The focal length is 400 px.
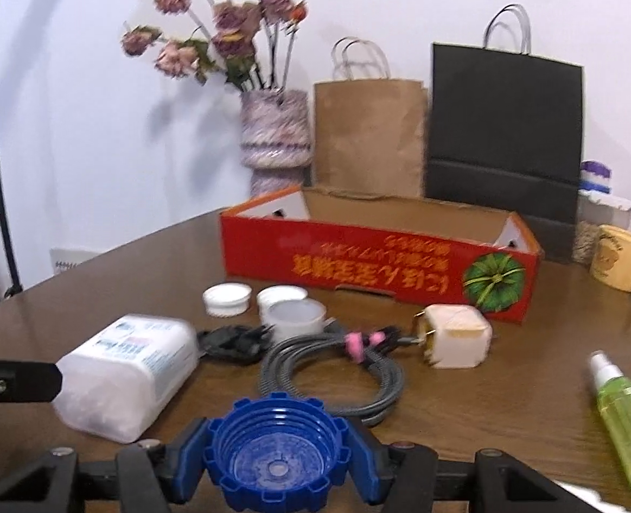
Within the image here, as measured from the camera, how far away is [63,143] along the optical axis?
1.052m

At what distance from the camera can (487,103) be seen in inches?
22.38

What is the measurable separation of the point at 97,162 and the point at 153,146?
22.8 cm

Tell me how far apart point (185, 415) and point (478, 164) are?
22.27 inches

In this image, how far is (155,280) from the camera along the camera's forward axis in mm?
441

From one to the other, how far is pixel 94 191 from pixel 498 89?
3.464ft

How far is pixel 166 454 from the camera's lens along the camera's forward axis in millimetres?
94

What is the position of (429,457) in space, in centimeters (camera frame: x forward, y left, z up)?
(8.5, -2.9, -4.7)

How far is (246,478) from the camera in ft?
0.373

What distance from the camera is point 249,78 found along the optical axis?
0.696m

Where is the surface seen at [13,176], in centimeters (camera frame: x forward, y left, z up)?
(119.2, 110.9, 36.4)

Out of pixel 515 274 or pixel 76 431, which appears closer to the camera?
pixel 76 431

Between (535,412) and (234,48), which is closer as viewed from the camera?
(535,412)

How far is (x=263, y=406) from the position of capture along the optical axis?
0.133 meters

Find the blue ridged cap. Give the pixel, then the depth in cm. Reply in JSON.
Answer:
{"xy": [276, 458], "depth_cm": 12.2}

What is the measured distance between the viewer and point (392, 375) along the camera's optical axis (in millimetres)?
247

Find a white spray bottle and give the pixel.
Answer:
[601, 510]

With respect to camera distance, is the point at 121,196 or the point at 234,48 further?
the point at 121,196

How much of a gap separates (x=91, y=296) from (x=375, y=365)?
32.4cm

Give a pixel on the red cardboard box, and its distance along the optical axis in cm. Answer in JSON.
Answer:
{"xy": [379, 265], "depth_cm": 38.7}
